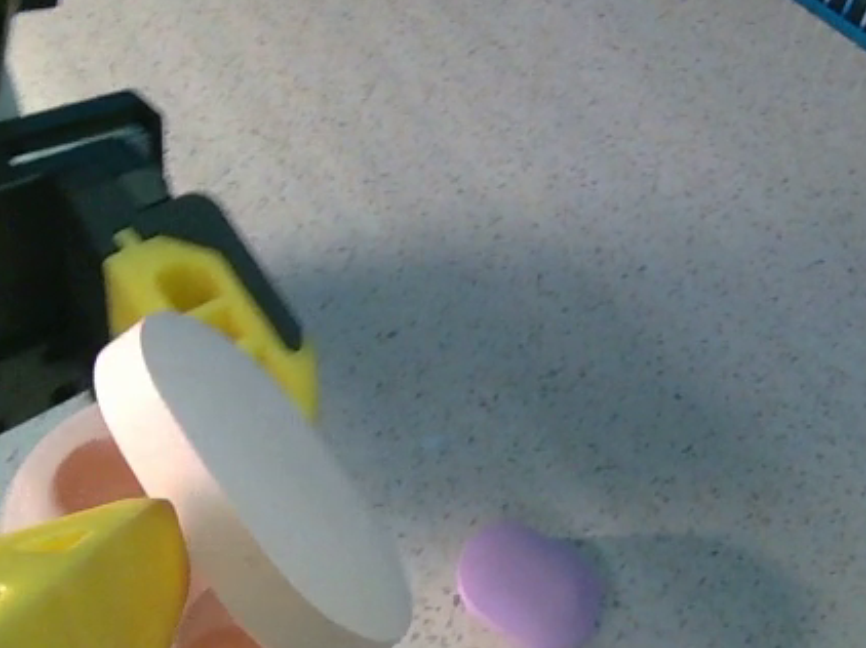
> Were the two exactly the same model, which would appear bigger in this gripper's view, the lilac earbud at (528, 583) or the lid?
The lid.
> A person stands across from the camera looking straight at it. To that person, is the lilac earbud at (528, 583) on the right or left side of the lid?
Left.
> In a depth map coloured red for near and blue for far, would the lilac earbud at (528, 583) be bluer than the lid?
Yes.
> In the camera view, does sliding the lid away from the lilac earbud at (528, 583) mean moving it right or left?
Left.
